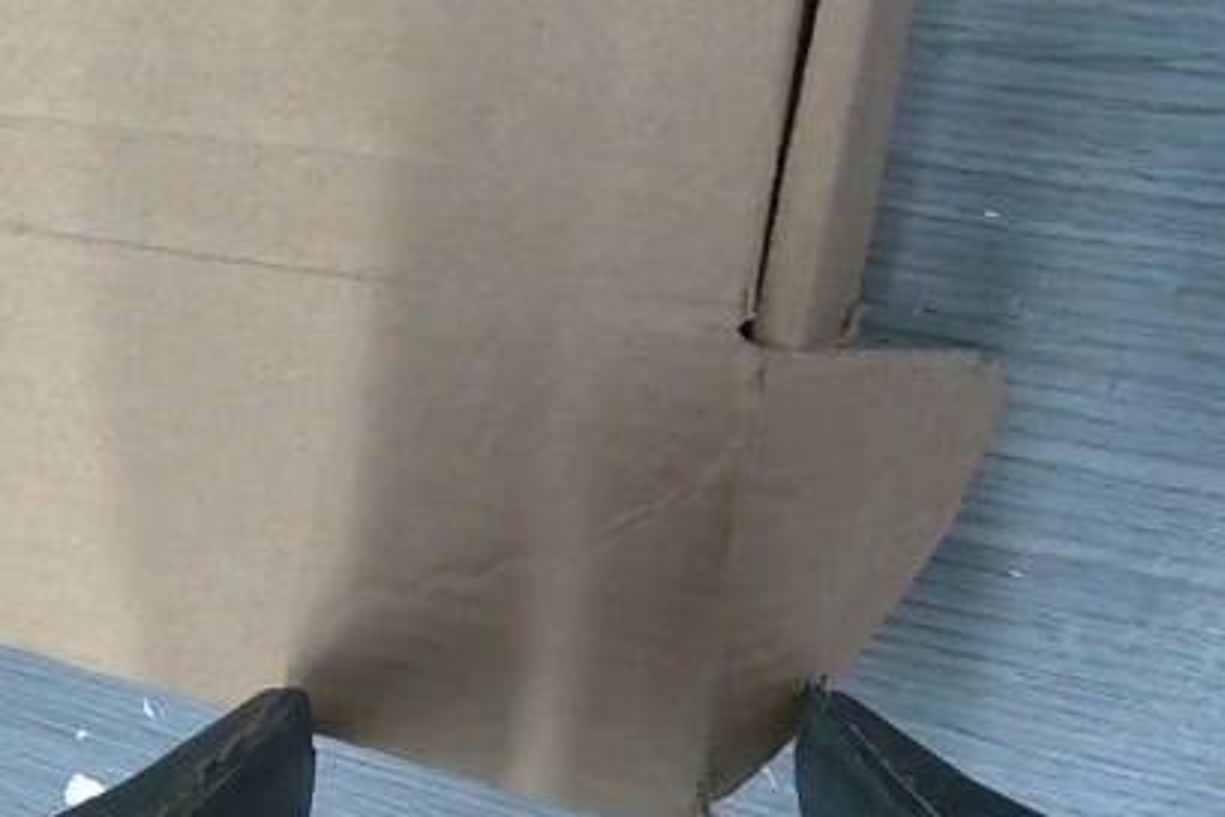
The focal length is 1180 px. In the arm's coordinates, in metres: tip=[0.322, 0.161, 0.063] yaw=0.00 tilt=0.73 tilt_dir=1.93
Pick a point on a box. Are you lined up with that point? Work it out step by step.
Box: pixel (226, 265)
Spot straight below the gripper: (543, 707)
Error right in the image ≈ -0.034 m
Error up in the image ≈ 0.054 m
Image right, in the arm's axes = (cos(yaw), sin(yaw)) = (cos(0.00), sin(0.00)) = (1.000, 0.000)
Image up, in the arm's axes = (-sin(yaw), cos(yaw)) = (0.000, 1.000)
Move = error right × image right + error up × image up = -0.034 × (1.000, 0.000) + 0.054 × (0.000, 1.000) = (-0.034, 0.054) m
Goal = tip + move = (0.322, 0.161) + (-0.034, 0.054) = (0.288, 0.215) m
Distance to move = √((-0.034)² + 0.054²) = 0.064 m
Lined up (within 0.02 m)? 0.064 ≥ 0.02, so no
